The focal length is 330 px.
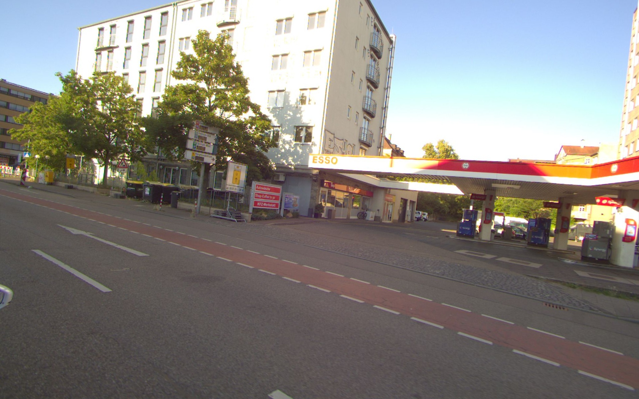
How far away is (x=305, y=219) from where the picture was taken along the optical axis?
2251 cm

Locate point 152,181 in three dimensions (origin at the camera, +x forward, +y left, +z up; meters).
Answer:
(28.08, 14.39, 2.20)

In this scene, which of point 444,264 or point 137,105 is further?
point 137,105

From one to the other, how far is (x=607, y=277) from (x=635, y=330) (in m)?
7.70

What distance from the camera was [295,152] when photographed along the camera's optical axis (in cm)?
2510

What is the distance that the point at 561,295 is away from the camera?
8657 millimetres

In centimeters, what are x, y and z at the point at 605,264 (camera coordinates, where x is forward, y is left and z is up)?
(1550, -1345, -254)

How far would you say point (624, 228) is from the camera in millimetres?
15321

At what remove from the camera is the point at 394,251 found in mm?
13185

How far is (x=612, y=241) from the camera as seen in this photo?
15487 millimetres

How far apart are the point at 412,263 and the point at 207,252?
21.6ft

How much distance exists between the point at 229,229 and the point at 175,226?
7.66ft

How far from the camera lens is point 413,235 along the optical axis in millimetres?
21683

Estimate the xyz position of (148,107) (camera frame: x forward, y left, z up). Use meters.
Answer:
(33.76, 17.70, 10.03)

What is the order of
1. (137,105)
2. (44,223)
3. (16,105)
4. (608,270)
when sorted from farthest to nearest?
1. (16,105)
2. (137,105)
3. (608,270)
4. (44,223)

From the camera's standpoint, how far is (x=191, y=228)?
13.3 metres

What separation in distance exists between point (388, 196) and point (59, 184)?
3227 centimetres

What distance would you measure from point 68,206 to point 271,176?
11.2m

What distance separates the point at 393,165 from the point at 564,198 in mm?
12577

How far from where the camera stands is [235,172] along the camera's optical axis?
18212 mm

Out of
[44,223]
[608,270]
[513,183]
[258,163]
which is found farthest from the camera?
[258,163]

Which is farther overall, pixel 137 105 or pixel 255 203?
pixel 137 105
